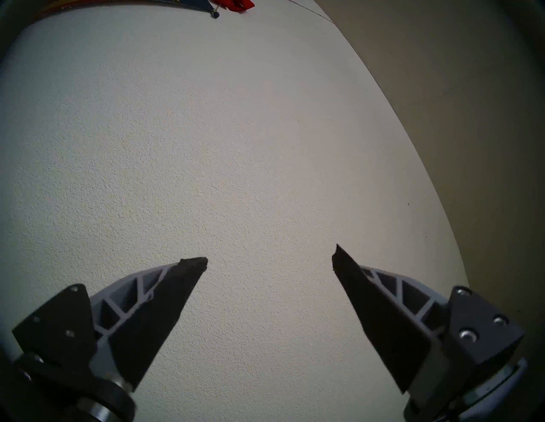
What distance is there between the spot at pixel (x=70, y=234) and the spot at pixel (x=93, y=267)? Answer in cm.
From the spot at pixel (x=70, y=234) to the spot at pixel (x=93, y=267) it is 5.4 cm.

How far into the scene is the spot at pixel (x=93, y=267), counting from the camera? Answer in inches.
The camera is separated from the spot at pixel (x=93, y=267) by 9.2 in.

